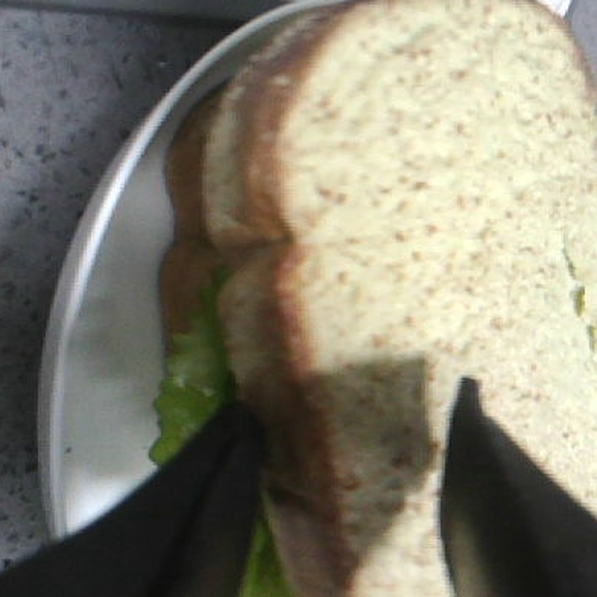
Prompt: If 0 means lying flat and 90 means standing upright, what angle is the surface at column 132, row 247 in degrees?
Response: Approximately 11 degrees

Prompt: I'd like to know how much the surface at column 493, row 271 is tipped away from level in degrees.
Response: Approximately 8 degrees

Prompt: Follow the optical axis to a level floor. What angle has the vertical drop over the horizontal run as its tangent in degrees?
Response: Approximately 43 degrees

